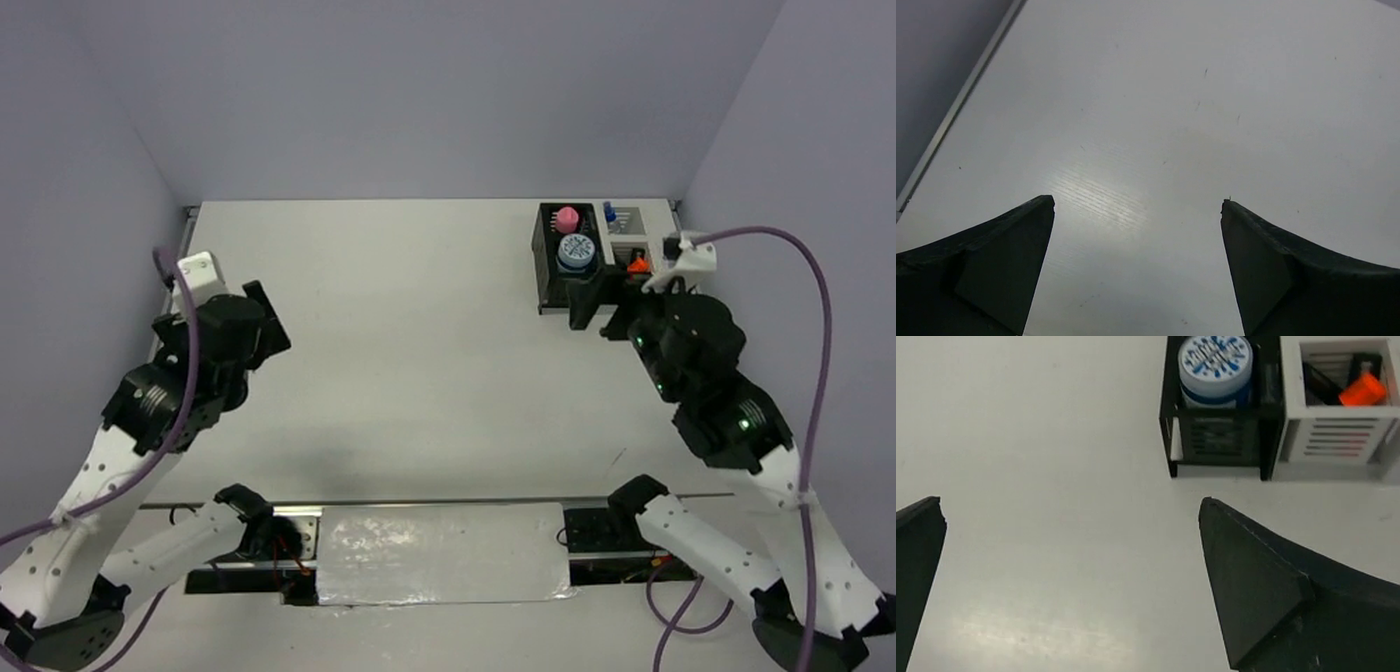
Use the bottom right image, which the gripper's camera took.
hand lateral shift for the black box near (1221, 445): right by 0.142 m
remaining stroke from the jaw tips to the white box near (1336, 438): 0.187 m
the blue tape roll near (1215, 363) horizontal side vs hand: right
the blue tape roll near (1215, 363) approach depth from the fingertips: 0.226 m
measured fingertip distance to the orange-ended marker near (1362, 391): 0.368 m
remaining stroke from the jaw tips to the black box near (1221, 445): 0.220 m
